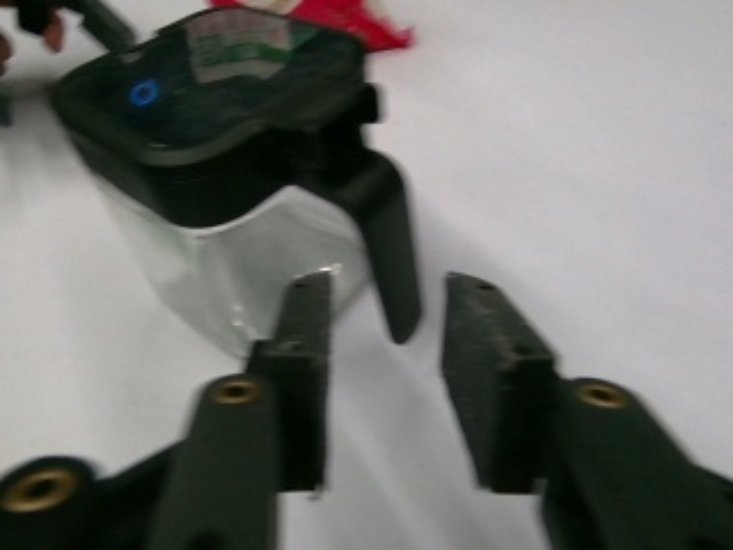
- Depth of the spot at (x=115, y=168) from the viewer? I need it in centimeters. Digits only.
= 12
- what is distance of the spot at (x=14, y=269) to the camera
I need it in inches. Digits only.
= 8
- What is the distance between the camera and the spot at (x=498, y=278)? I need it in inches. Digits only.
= 8
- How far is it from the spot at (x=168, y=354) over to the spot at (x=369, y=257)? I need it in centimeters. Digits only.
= 10
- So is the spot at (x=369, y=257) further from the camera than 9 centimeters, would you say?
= Yes.
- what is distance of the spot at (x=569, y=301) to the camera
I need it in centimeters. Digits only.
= 18
